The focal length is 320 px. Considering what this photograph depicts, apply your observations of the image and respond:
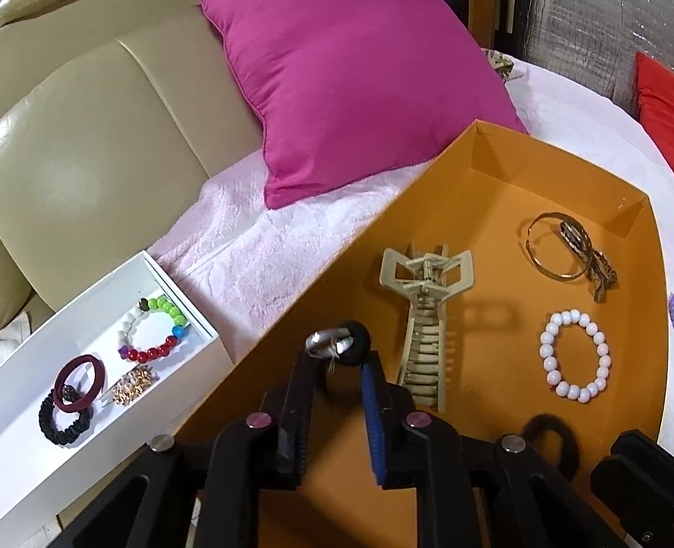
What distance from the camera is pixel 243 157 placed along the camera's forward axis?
0.32 metres

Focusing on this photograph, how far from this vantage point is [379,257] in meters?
0.20

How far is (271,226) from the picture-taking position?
27.7 cm

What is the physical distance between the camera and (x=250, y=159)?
32.2 cm

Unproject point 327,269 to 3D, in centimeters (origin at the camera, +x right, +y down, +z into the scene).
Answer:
(-0.5, -0.2, 15.8)

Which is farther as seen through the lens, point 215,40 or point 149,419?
point 215,40

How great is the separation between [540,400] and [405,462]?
0.14m

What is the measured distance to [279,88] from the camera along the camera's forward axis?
0.806ft

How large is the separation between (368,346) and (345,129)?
21.0 centimetres

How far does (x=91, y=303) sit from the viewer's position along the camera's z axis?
0.21 metres

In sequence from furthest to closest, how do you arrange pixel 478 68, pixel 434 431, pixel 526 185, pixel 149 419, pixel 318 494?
pixel 478 68, pixel 526 185, pixel 149 419, pixel 318 494, pixel 434 431

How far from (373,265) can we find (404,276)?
2.7 cm

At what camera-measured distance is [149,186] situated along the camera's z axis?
26.3 cm

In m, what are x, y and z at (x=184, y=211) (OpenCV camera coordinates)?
(-0.153, -0.063, 0.287)

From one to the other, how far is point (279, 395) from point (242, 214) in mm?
224

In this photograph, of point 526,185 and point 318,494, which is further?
point 526,185

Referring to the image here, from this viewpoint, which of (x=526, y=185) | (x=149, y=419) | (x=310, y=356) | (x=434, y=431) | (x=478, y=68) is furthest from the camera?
(x=478, y=68)

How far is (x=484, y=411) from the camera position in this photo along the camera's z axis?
0.15 metres

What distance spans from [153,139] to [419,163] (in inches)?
11.09

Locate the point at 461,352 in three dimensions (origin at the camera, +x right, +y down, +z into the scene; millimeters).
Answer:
(76, 48, 176)

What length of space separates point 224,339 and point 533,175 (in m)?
0.32

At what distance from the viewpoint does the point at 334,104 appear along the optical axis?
24.4cm

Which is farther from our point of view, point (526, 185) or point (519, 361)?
point (526, 185)
